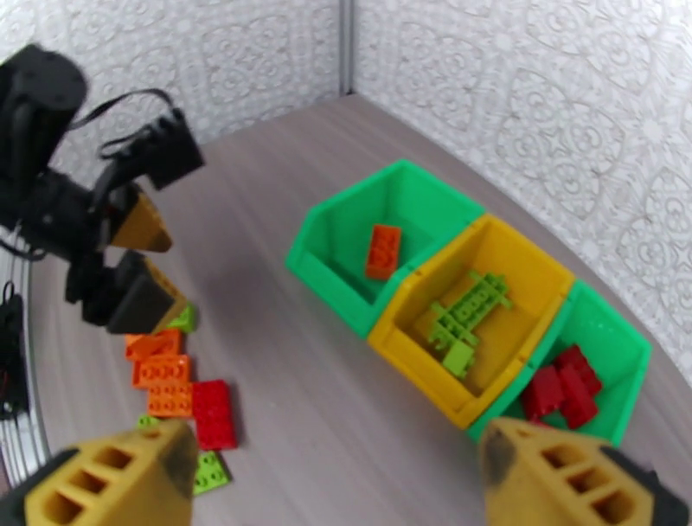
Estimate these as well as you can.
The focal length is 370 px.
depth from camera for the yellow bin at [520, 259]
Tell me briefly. About 13.5 inches from the camera.
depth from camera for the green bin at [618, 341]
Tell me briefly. About 10.8 inches from the camera.
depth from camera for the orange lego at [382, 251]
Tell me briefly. About 15.6 inches from the camera.
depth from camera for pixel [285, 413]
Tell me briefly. About 12.0 inches from the camera.
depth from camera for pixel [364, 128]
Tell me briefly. About 24.0 inches from the camera.
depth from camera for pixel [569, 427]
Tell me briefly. About 10.9 inches from the camera.
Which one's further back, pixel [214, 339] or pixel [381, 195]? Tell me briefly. That would be pixel [381, 195].
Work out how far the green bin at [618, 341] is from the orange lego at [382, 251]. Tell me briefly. Estimated: 11.1 inches.
